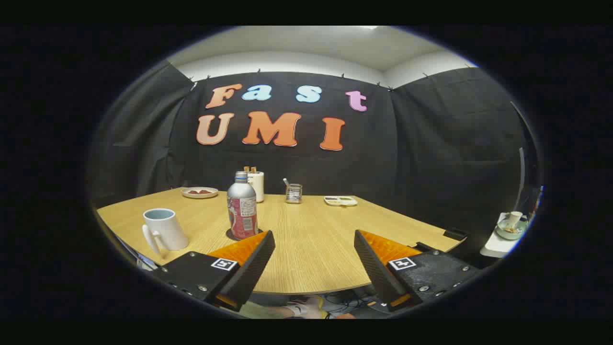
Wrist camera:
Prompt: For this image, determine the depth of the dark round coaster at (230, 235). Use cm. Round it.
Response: Depth: 33 centimetres.

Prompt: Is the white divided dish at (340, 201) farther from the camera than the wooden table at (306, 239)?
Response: Yes.

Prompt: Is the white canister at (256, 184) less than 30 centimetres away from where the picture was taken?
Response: No.

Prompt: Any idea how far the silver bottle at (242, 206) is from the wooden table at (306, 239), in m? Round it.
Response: Around 0.19 metres, point to point.

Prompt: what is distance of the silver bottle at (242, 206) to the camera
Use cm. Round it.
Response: Depth: 31 centimetres.

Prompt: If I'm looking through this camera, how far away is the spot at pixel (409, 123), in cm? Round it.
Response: Roughly 94 centimetres.

